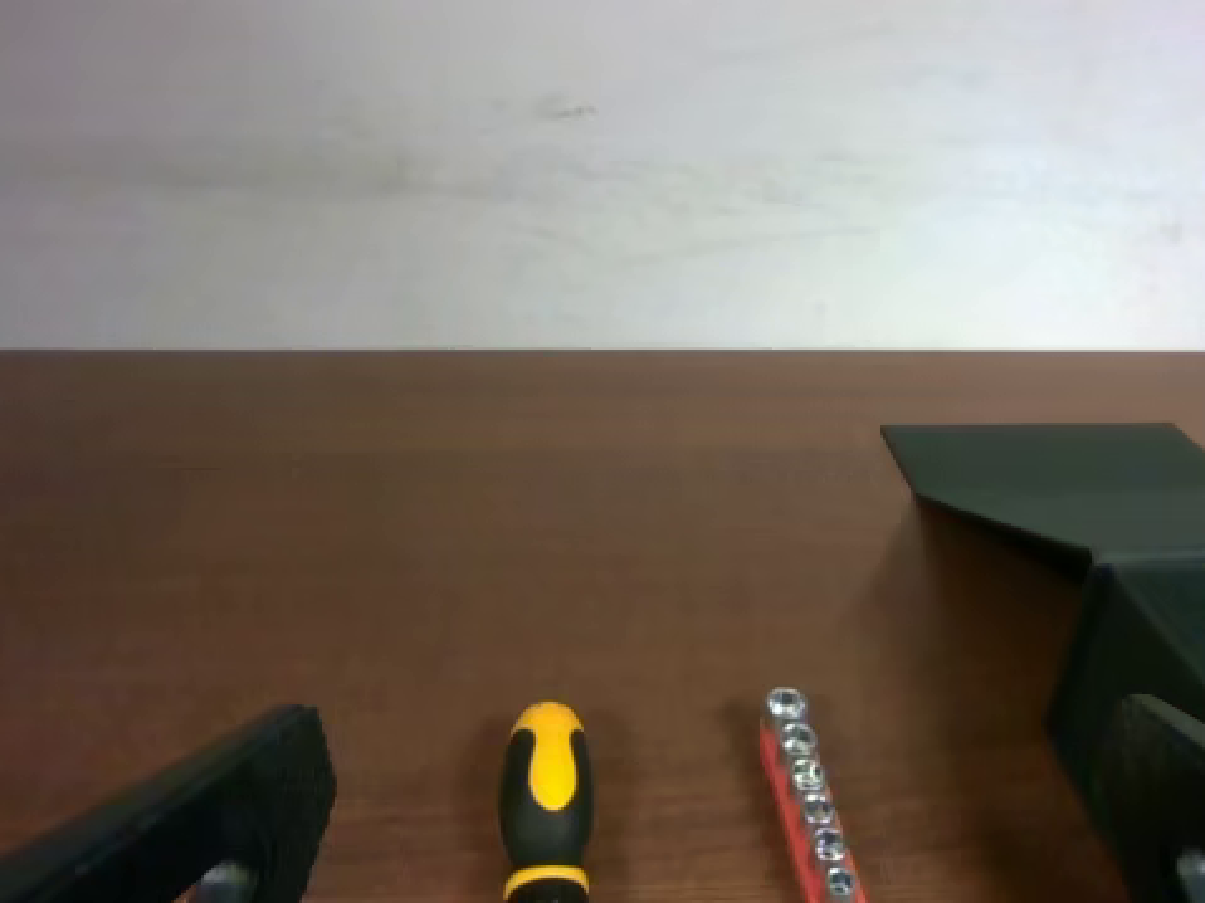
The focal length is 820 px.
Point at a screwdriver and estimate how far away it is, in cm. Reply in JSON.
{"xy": [544, 813], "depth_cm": 24.4}
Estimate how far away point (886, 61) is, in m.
0.535
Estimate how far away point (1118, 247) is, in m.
0.617
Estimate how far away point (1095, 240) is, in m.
0.612
